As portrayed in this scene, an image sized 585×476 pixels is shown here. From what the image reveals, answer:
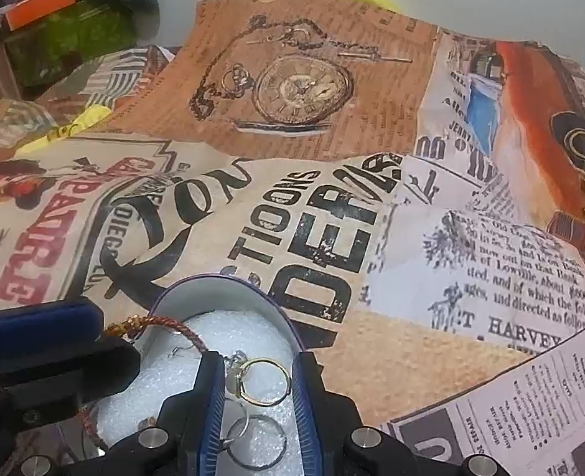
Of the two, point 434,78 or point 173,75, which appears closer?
point 434,78

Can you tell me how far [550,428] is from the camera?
135mm

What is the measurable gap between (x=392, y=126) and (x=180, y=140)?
24.4 cm

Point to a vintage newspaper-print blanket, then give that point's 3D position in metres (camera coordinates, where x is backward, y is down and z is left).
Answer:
(483, 257), at (-0.203, 0.009, -0.111)

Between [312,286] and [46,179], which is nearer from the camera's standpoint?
[312,286]

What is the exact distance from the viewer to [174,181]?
0.941 feet

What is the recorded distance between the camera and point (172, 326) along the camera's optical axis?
0.141 meters

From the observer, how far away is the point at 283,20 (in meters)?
0.518

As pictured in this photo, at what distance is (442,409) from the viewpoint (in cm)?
14.8

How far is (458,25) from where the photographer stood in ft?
3.545

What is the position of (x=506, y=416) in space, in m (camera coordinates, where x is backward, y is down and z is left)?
(-0.143, 0.078, -0.101)

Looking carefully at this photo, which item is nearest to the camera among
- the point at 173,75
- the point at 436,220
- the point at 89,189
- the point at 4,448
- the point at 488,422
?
the point at 4,448

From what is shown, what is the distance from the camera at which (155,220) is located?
25.7 cm

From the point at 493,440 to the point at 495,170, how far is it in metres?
0.292

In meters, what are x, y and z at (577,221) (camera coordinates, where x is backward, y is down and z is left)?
(-0.368, -0.028, -0.344)

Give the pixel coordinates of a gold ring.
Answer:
(261, 382)

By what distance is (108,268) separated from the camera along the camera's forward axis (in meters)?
0.227

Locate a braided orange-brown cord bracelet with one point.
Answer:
[164, 324]

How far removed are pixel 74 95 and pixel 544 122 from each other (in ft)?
3.516

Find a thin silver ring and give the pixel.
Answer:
(259, 441)

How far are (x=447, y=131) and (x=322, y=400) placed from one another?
14.87 inches
